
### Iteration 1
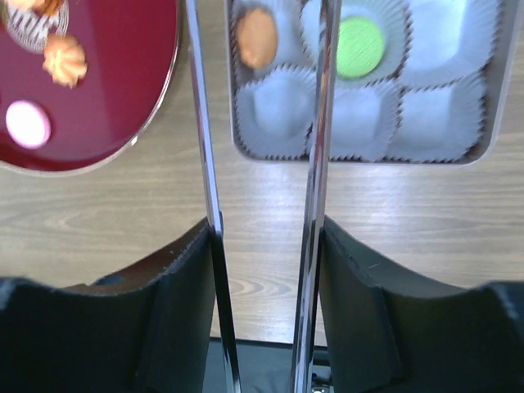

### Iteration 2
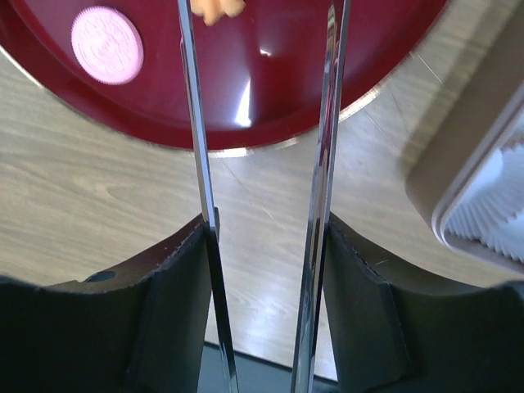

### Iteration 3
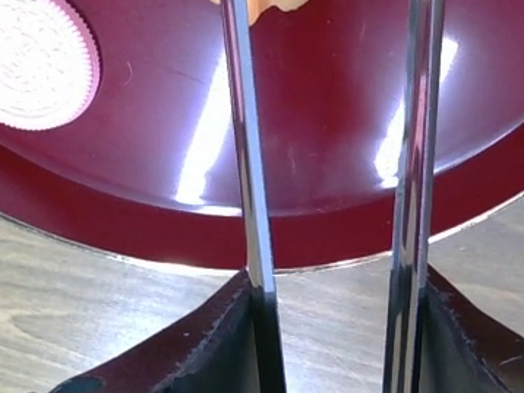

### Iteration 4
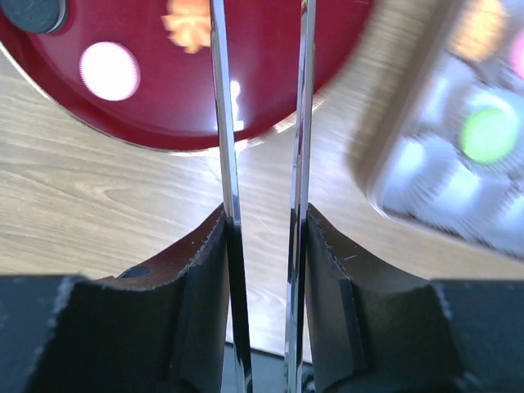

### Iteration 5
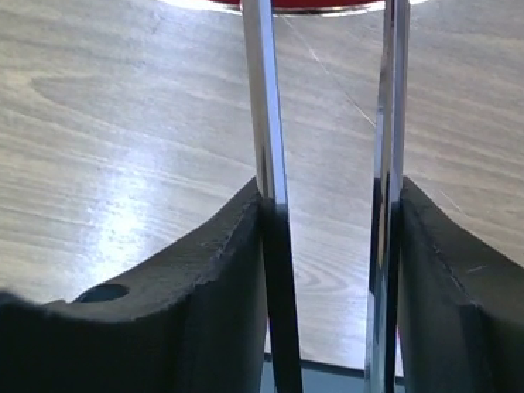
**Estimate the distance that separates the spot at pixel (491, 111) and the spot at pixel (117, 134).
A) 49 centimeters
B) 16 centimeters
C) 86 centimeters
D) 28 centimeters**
B

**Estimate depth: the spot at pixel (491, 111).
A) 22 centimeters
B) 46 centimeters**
A

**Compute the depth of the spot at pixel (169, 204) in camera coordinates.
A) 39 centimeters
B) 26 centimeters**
B

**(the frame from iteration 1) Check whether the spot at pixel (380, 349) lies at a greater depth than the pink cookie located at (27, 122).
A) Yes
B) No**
B

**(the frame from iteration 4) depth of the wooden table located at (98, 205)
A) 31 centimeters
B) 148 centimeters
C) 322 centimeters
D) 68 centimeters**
A

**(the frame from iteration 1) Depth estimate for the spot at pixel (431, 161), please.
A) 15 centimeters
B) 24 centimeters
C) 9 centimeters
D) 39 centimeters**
B

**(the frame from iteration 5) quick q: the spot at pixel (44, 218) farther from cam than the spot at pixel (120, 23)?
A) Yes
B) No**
A

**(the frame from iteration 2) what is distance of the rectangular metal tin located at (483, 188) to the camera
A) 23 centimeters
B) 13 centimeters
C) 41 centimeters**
A

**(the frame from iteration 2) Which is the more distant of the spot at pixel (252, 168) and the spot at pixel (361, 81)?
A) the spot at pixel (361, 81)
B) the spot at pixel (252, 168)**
B

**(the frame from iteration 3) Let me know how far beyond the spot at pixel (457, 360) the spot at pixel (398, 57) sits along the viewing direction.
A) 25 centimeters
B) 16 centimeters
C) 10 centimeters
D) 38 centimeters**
C

